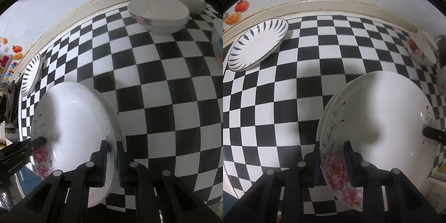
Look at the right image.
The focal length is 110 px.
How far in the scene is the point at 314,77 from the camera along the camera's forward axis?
0.583ft

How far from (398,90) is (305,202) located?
26.1 cm

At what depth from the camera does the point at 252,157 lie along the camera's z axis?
0.140 meters

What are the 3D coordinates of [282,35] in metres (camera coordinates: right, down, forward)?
(-0.120, -0.180, 0.175)

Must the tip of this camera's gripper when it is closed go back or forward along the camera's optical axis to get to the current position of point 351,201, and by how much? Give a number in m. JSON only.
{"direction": "back", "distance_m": 0.036}

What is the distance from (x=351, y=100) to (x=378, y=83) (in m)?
0.052

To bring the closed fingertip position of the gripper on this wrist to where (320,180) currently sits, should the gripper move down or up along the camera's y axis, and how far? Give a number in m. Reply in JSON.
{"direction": "down", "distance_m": 0.077}

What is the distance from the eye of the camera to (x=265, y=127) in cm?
15.4

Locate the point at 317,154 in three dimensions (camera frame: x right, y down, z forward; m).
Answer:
(-0.016, 0.040, 0.092)

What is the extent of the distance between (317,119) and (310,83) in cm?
6.4

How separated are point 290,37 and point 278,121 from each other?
19.9 centimetres

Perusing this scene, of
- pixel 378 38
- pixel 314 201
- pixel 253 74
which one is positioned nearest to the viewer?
pixel 314 201

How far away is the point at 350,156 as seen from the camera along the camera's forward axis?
86mm

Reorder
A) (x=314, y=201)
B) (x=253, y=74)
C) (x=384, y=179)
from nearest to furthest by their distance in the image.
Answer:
(x=384, y=179) → (x=314, y=201) → (x=253, y=74)

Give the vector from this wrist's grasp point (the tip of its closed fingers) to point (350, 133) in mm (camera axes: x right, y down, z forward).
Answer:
(25, -11, 7)

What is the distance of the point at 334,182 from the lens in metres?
0.099

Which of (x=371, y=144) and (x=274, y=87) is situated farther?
(x=274, y=87)

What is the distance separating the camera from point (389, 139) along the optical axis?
6.00 inches

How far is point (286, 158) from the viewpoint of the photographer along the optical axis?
150 millimetres

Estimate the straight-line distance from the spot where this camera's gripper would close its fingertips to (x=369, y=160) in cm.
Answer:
6.8

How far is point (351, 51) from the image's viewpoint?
196 mm

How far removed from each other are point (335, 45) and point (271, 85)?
155 mm

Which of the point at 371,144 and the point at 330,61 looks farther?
the point at 330,61

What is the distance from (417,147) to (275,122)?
271mm

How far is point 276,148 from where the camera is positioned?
0.150 metres

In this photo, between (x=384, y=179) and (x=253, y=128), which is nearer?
(x=384, y=179)

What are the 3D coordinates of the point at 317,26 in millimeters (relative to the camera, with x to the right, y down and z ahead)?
(-40, -218, 202)
